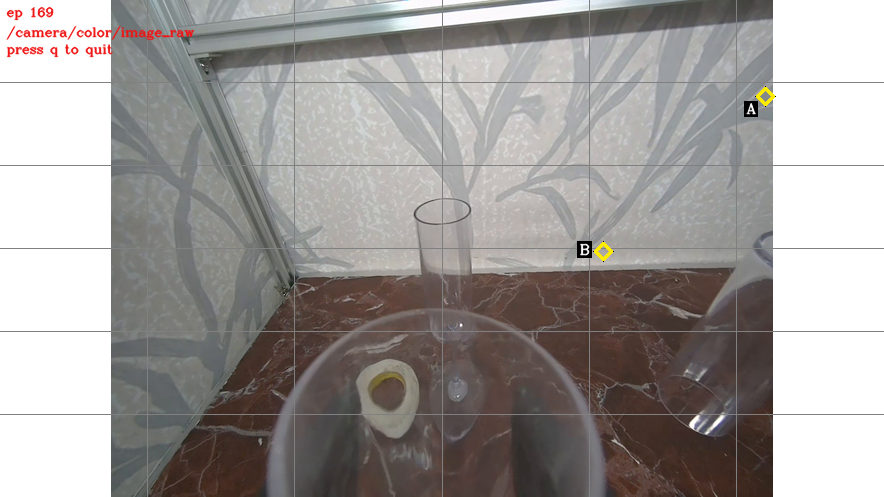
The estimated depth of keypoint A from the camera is 41.5 cm.
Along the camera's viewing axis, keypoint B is 55.6 cm out.
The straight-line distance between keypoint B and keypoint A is 29.8 cm.
